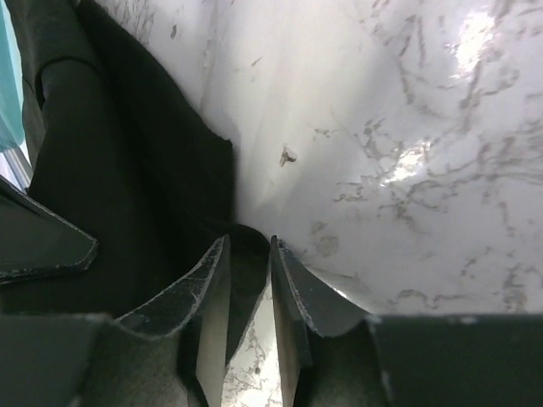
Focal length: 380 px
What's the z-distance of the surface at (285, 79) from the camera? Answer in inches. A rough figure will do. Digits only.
5

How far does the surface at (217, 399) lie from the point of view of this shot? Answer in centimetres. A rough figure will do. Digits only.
11

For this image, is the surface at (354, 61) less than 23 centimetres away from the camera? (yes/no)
Yes

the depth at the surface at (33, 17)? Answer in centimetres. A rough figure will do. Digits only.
20

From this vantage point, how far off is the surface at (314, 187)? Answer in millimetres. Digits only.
131

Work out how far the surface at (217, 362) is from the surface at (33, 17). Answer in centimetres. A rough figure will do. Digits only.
21

